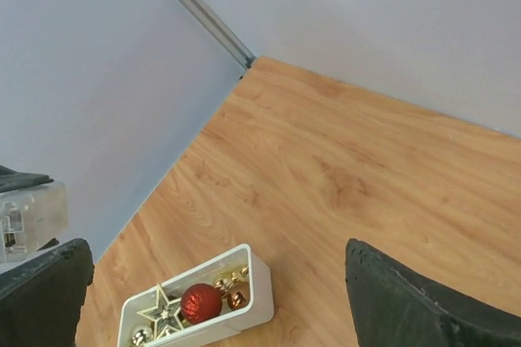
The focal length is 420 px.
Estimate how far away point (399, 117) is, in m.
0.577
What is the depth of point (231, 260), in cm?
59.1
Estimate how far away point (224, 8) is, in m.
0.797
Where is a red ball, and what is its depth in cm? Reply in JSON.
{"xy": [202, 303], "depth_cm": 55.4}
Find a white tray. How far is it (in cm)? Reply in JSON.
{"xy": [233, 321], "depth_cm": 54.0}
